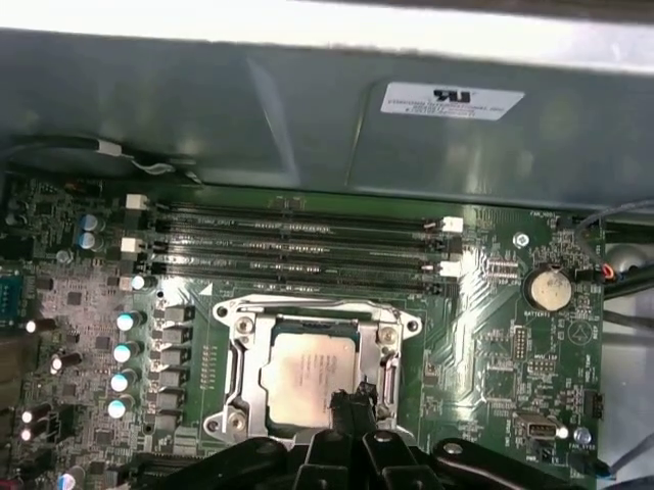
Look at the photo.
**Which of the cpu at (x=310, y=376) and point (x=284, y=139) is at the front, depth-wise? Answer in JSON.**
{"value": "point (x=284, y=139)"}

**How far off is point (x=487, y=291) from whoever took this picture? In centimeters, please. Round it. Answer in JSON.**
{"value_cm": 20}

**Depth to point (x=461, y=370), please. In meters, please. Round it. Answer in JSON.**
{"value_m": 0.20}

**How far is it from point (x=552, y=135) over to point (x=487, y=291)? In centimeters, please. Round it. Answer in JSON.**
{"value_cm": 11}

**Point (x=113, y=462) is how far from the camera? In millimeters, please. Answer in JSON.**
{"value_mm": 198}

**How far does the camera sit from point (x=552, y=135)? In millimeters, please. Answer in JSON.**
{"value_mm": 111}

